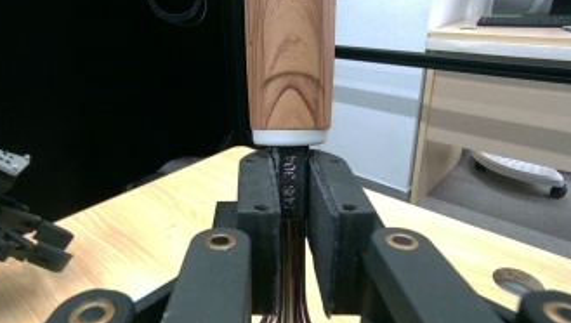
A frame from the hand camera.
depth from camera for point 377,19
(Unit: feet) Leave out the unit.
5
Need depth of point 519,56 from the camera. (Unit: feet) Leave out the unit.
4
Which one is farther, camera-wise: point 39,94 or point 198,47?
point 198,47
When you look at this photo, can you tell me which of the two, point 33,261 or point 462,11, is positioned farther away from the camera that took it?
point 462,11
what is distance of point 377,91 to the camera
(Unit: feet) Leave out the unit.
5
